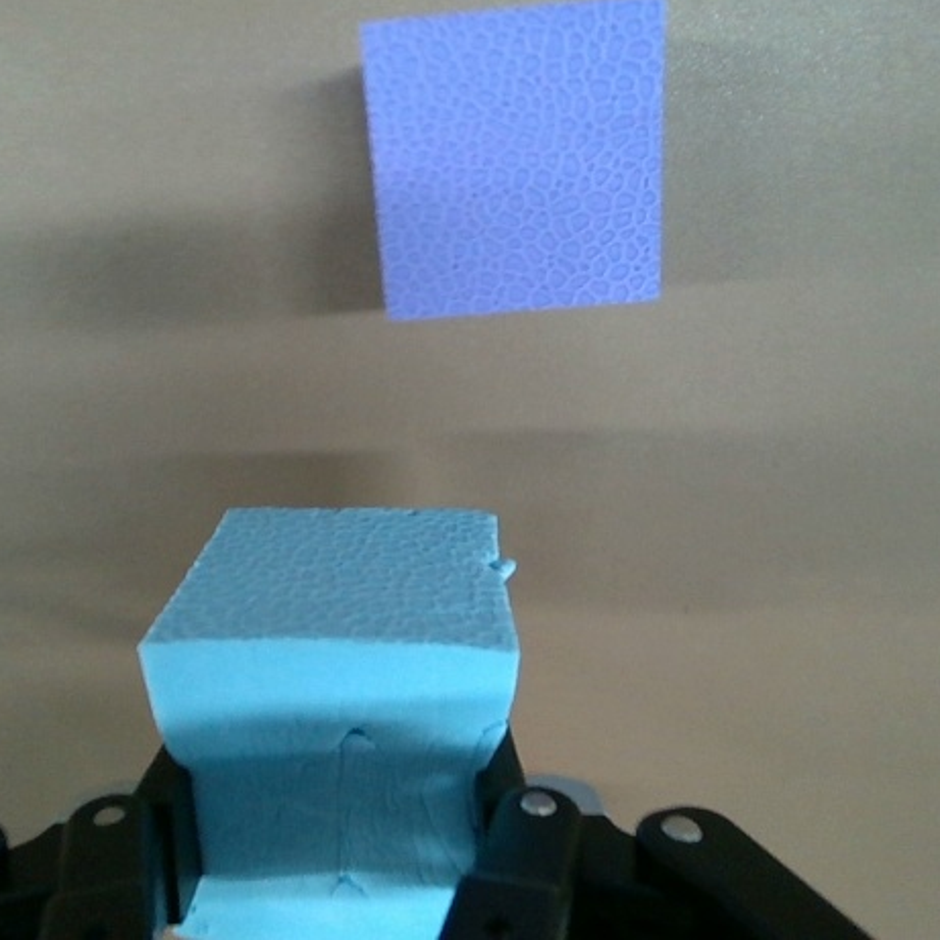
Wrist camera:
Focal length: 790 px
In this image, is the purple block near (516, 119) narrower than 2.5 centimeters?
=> No.
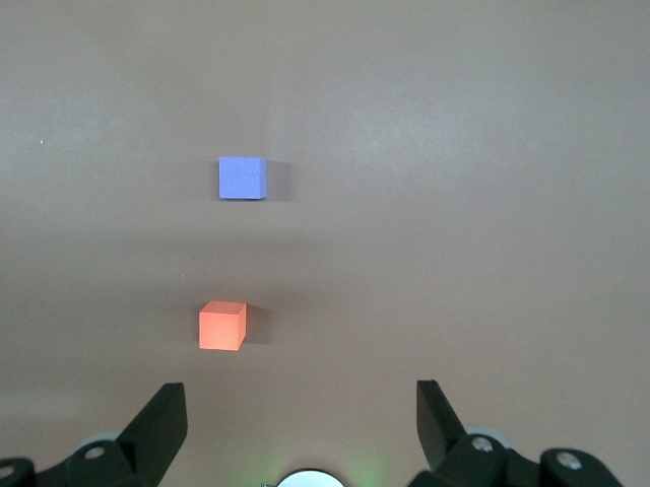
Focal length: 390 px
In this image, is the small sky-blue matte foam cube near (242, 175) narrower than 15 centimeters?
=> Yes.
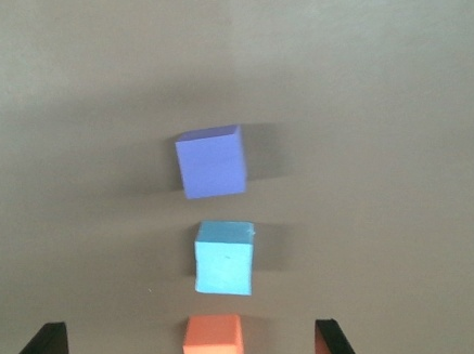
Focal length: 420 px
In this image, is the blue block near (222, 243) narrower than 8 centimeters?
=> Yes.
